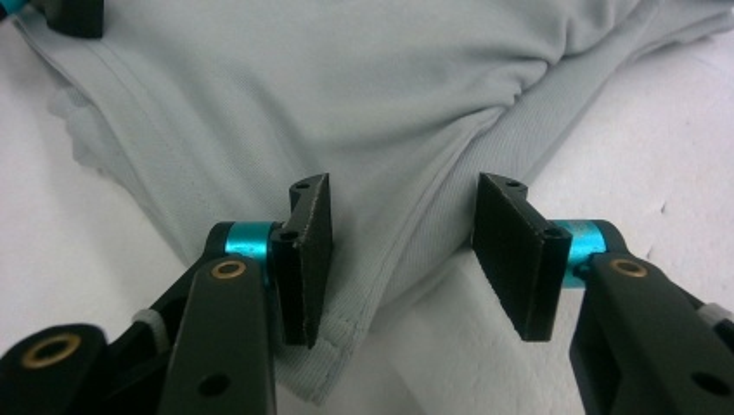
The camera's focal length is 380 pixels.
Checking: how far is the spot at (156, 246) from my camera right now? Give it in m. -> The depth is 0.109 m.
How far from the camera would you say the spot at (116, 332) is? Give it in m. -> The camera is 0.106 m from the spot at (116, 332).
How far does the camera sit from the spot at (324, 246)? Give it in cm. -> Depth: 8.9 cm.
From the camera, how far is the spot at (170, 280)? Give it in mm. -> 108 mm, roughly.
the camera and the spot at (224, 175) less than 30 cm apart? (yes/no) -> yes
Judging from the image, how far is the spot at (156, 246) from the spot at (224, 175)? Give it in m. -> 0.029 m or so.
